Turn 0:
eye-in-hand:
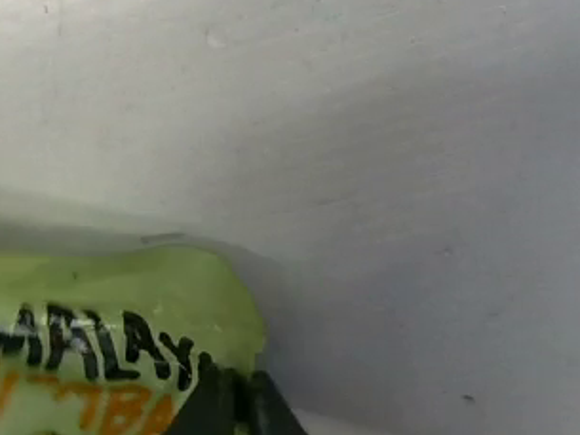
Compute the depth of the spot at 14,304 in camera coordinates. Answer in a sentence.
The camera is 5.2 inches from the spot at 14,304.
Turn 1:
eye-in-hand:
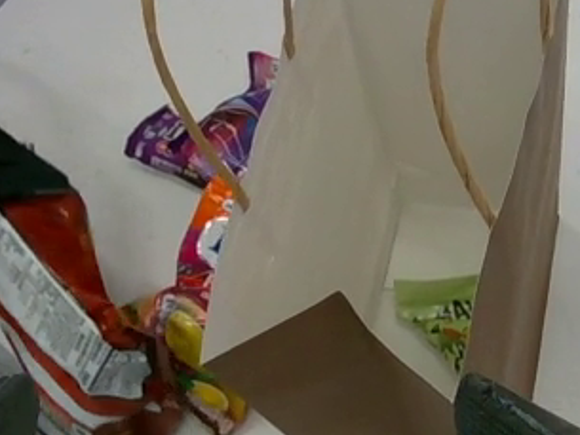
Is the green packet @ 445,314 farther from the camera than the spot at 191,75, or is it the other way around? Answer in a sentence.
It's the spot at 191,75.
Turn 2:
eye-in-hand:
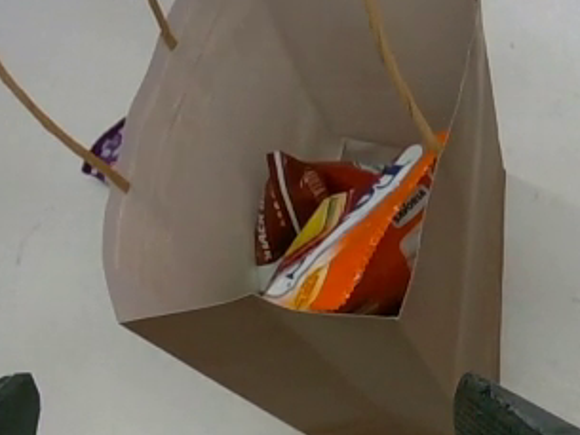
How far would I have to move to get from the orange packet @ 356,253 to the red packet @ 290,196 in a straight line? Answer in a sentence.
That's roughly 4.3 inches.
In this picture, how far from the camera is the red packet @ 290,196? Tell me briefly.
15.8 inches, roughly.
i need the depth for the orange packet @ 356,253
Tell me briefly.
11.8 inches from the camera.
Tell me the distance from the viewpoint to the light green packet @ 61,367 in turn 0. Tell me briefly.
About 5.1 inches from the camera.
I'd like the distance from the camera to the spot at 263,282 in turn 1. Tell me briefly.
Close to 12.6 inches.
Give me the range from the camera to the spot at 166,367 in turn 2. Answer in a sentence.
The depth is 22.2 inches.
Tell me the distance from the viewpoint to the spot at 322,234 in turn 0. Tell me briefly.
Close to 5.0 inches.
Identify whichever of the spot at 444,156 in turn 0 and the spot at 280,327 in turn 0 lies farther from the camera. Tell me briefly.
Looks like the spot at 280,327 in turn 0.
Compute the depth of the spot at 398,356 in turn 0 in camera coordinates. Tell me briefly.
Somewhere near 5.3 inches.
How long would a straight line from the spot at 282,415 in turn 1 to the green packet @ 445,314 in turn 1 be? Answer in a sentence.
The distance is about 7.7 inches.
